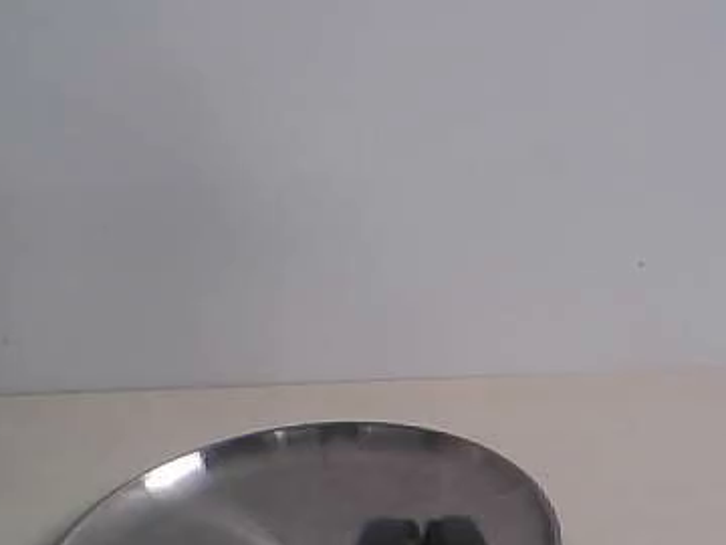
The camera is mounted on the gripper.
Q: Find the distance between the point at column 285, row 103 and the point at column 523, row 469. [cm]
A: about 26.9 centimeters
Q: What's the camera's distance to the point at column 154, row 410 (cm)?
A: about 68.7 centimeters
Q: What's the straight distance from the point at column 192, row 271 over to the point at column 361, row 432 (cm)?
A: about 17.4 centimeters
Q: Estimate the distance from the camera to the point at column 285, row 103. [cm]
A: about 63.4 centimeters
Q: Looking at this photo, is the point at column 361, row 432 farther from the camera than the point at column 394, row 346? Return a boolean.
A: false
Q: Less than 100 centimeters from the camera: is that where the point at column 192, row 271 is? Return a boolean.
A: true
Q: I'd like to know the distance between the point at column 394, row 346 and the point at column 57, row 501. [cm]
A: about 24.1 centimeters
